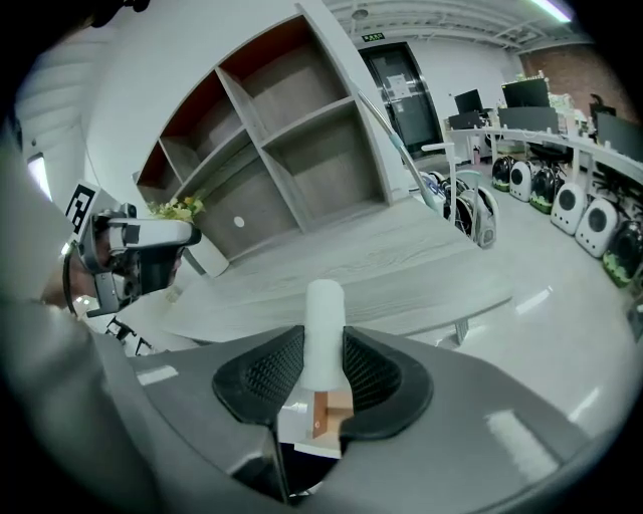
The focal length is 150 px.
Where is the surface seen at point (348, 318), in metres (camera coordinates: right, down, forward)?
(0.031, 0.077, 0.171)

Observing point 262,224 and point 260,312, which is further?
point 262,224

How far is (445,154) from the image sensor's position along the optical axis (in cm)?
217.2

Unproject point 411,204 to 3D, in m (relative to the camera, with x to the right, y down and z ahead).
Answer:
(0.219, -0.123, 0.330)

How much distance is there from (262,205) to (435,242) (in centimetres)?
54.9

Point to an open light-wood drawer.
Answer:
[323, 416]

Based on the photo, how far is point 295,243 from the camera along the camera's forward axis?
1.411 feet

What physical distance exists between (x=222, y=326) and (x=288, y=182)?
0.407 metres

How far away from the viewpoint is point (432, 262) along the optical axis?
0.585 ft

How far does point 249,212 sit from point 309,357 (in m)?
0.592

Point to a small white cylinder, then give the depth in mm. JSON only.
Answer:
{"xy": [325, 330], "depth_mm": 106}

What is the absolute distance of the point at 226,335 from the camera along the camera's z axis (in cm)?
23.0

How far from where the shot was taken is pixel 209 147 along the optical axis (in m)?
0.410

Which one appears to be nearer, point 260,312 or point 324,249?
point 260,312

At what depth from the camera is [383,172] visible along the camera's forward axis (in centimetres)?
32.7

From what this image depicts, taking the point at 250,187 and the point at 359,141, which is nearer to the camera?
the point at 359,141

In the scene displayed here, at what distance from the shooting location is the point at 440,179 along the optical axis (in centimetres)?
118.9

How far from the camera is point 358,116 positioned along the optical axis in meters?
0.284

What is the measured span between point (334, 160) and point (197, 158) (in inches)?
20.57
